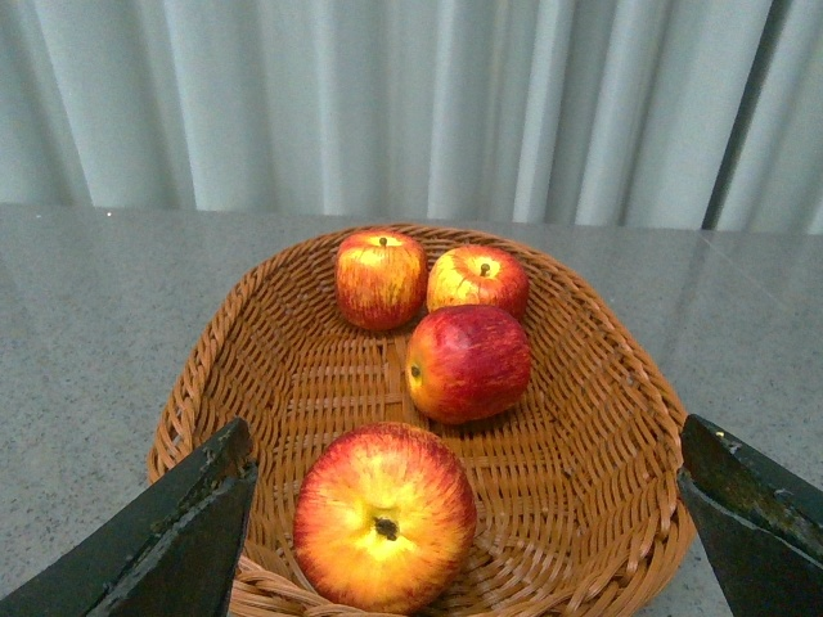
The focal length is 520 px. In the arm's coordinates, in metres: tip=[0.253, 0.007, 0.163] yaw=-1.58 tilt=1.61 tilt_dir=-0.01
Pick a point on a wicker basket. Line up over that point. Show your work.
Wicker basket: pixel (587, 530)
Spot straight below the gripper: below the picture
Offset right in the picture ≈ 0.077 m
Offset up in the picture ≈ 0.083 m
Picture right, in the arm's axes = (cos(yaw), sin(yaw)) = (cos(-1.58), sin(-1.58)) = (-0.009, -1.000)
Picture up, in the arm's axes = (-sin(yaw), cos(yaw)) = (1.000, -0.009)
Move = offset right × picture right + offset up × picture up = 0.077 × (-0.009, -1.000) + 0.083 × (1.000, -0.009) = (0.082, -0.078) m
New position = tip + move = (0.253, 0.007) + (0.082, -0.078) = (0.335, -0.071) m
Length of the move = √(0.082² + (-0.078)²) = 0.113 m
Lined up already (within 0.02 m)? 0.113 ≥ 0.02, so no
